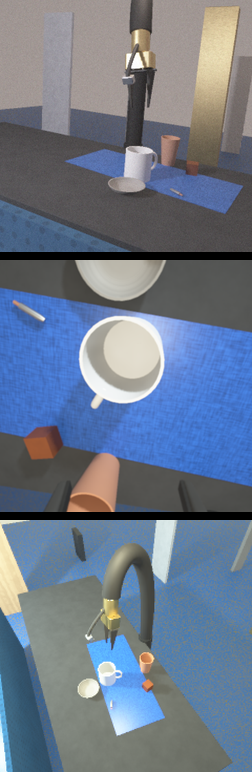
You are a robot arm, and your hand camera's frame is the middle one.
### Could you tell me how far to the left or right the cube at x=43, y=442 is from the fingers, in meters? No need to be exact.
0.14 to the left

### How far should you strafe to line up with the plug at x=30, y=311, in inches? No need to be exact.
5 to the left

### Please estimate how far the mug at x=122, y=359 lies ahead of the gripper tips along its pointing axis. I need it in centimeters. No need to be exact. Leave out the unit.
23

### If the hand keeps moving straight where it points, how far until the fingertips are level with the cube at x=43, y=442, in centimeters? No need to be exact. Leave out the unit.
19

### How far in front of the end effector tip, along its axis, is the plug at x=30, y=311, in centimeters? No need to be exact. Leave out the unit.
26

